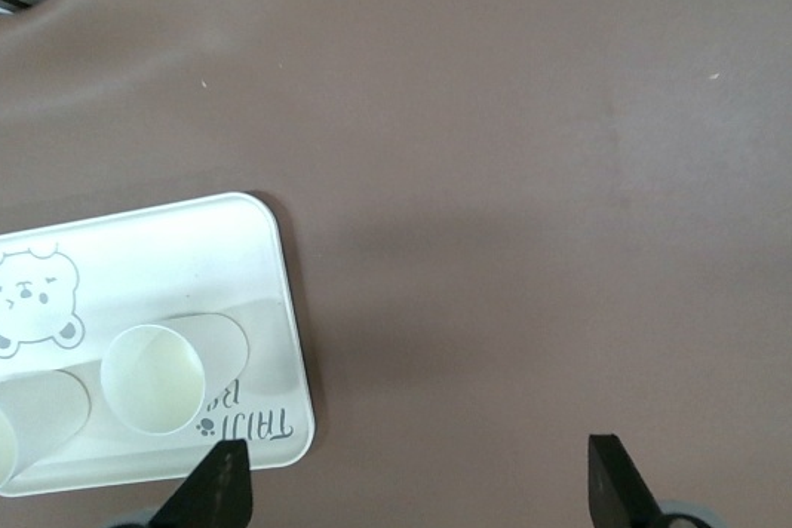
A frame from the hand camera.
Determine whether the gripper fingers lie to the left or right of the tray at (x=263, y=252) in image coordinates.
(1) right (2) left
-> 1
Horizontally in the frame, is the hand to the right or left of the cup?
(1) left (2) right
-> 2
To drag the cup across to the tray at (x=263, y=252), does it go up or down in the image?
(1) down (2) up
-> 2
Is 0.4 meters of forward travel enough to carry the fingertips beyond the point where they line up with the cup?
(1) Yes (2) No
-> 1
